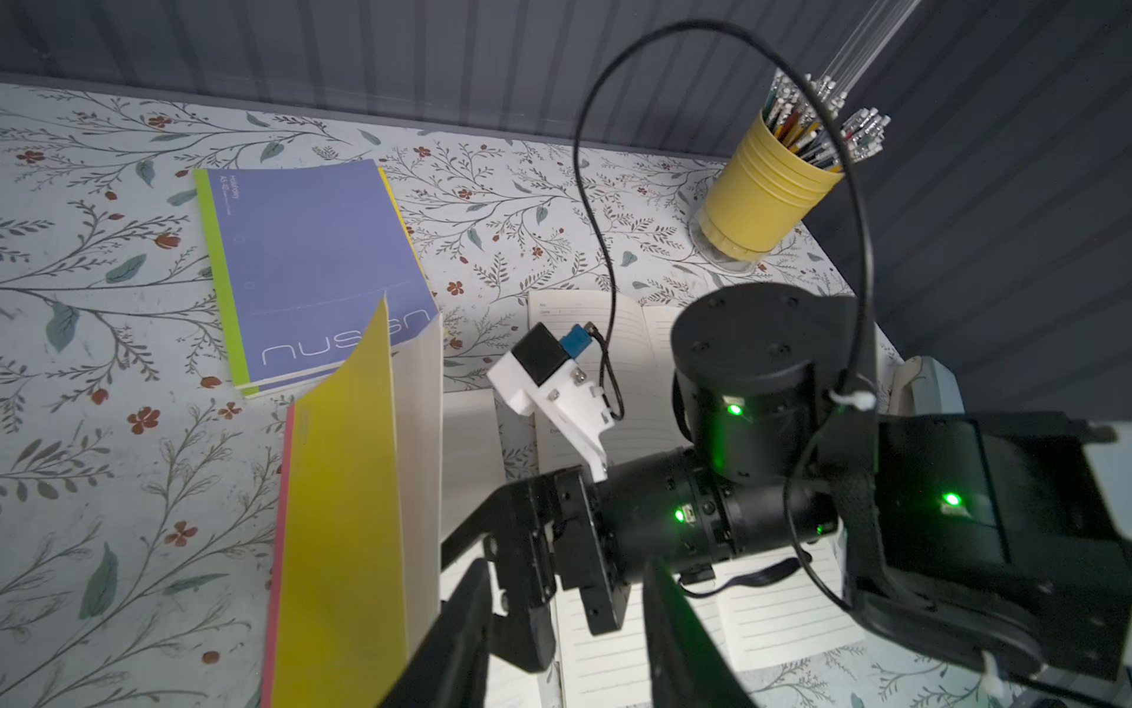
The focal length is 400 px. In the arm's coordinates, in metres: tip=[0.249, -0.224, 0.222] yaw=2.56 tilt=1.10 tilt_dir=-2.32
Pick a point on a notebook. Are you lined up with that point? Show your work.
Notebook: at (304, 232)
Where the gripper would land if lowered vertically: (505, 605)
Gap right in the image ≈ -0.181 m
Gap up in the image ≈ 0.271 m
Image right, in the arm's axes = (cos(yaw), sin(yaw)) = (cos(2.56), sin(2.56)) = (-0.836, 0.549)
Image up, in the arm's axes = (-sin(yaw), cos(yaw)) = (-0.549, -0.836)
Move = gap right · image right + gap up · image up = -0.181 · (-0.836, 0.549) + 0.271 · (-0.549, -0.836) = (0.003, -0.326) m
Goal = tip + move = (0.249, -0.224) + (0.003, -0.326) = (0.252, -0.550) m
Length of the move = √(0.003² + (-0.326)²) = 0.326 m
Lined up (within 0.02 m)? 0.326 ≥ 0.02, so no
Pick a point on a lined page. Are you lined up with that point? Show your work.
Lined page: at (784, 623)
Where the gripper would land if lowered vertically: (505, 605)
Gap right in the image ≈ 0.254 m
Gap up in the image ≈ 0.002 m
Image right, in the arm's axes = (cos(yaw), sin(yaw)) = (cos(2.56), sin(2.56)) = (-0.836, 0.549)
Image up, in the arm's axes = (-sin(yaw), cos(yaw)) = (-0.549, -0.836)
Move = gap right · image right + gap up · image up = 0.254 · (-0.836, 0.549) + 0.002 · (-0.549, -0.836) = (-0.213, 0.138) m
Goal = tip + move = (0.249, -0.224) + (-0.213, 0.138) = (0.036, -0.086) m
Length of the move = √((-0.213)² + 0.138²) = 0.254 m
Lined up (within 0.02 m)? 0.254 ≥ 0.02, so no
